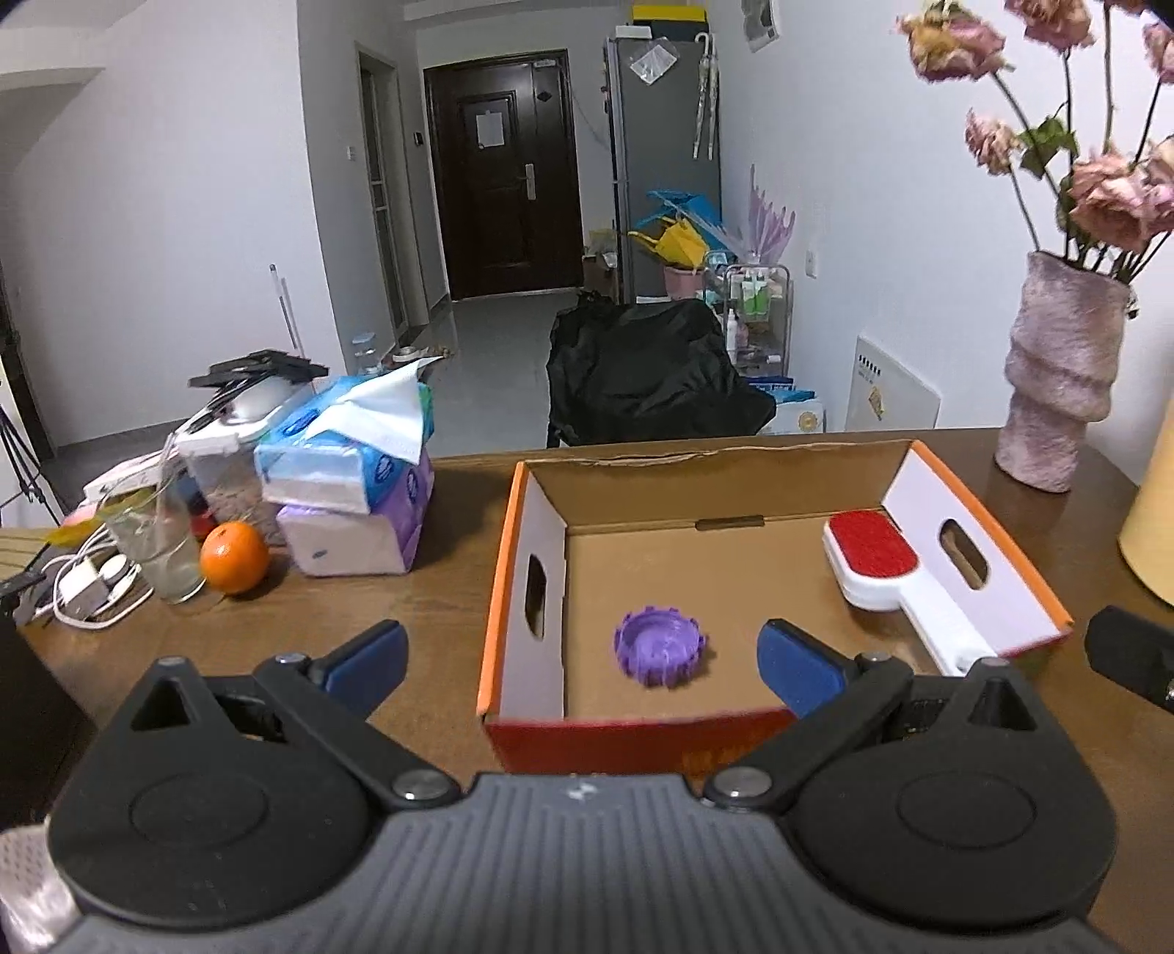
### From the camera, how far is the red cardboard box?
approximately 43.1 centimetres

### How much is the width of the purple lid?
approximately 5.4 centimetres

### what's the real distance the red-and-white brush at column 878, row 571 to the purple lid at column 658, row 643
approximately 14.3 centimetres

